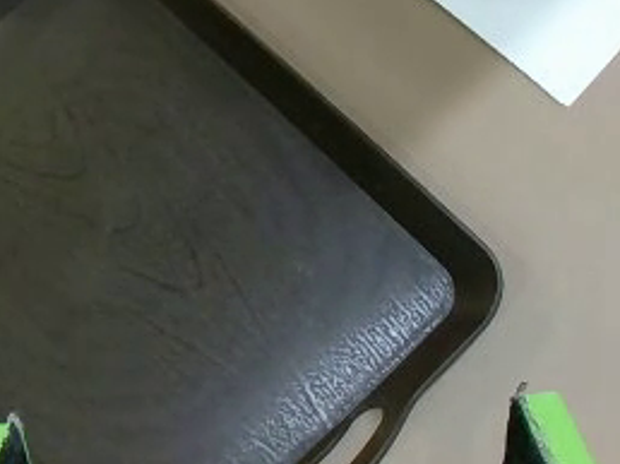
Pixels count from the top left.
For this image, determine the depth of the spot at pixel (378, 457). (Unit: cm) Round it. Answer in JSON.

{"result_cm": 44}

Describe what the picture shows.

A dark tray with rounded corners and a handle slot lies on a beige surface, with part of a flat white item at the top right and green-tipped gripper fingers at the bottom edge.

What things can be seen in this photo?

Dark tray, white sheet-like item, beige surface, green-tipped gripper fingers

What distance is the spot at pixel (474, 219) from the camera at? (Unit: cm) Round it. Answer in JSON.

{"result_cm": 51}

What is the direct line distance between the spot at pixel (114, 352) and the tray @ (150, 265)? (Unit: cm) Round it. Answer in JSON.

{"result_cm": 6}

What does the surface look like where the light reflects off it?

It looks rippled and rough, with fine whitish streaks.

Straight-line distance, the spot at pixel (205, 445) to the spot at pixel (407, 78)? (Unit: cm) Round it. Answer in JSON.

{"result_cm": 25}

